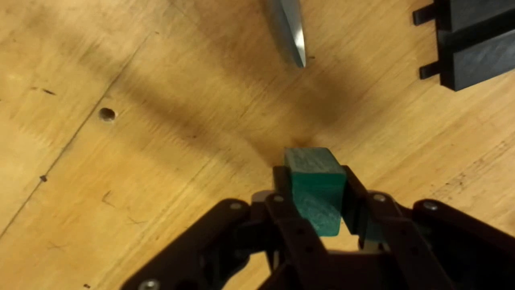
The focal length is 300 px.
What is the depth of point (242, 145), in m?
0.197
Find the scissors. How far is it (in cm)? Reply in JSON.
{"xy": [292, 30], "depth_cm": 16.1}
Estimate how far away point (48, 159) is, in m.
0.189
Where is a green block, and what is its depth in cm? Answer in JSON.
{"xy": [317, 195], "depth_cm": 15.4}
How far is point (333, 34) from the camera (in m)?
0.168
